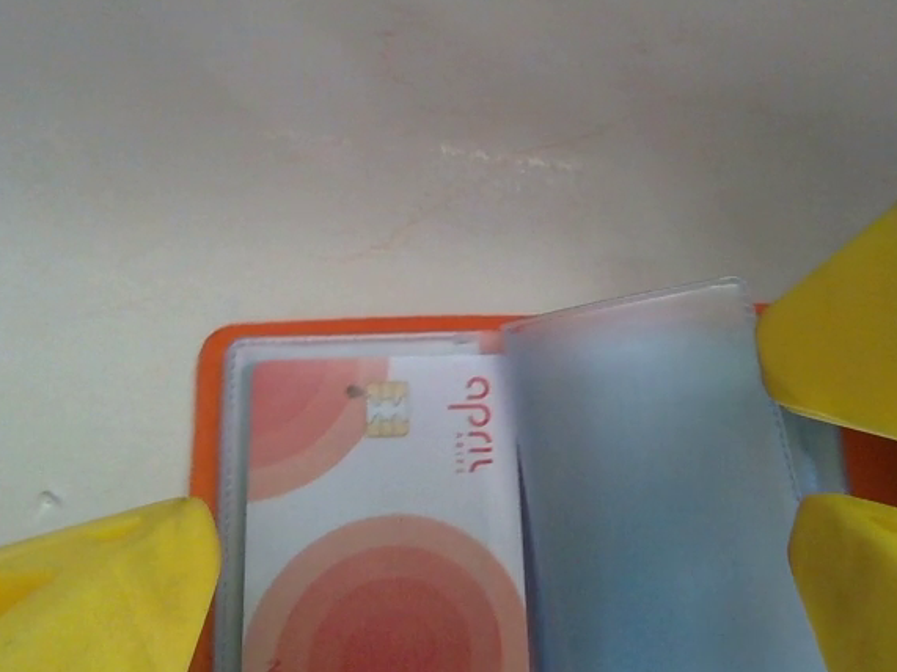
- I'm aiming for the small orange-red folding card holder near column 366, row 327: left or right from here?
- Left!
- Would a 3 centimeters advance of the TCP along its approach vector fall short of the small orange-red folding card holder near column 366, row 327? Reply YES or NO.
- YES
